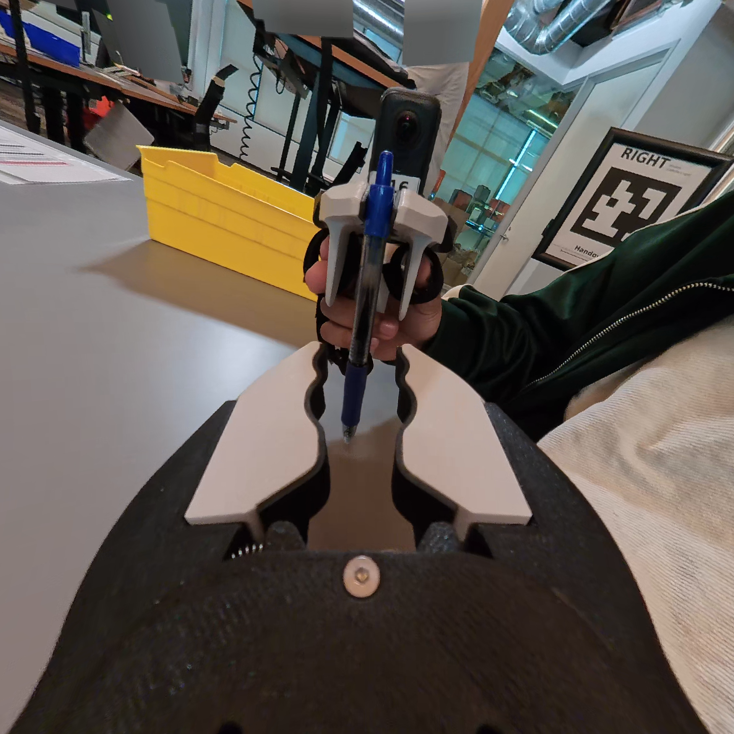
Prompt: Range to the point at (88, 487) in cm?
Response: 15.6

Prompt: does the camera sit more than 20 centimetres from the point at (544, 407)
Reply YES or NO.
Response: YES

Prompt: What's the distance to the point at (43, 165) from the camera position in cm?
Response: 45.3

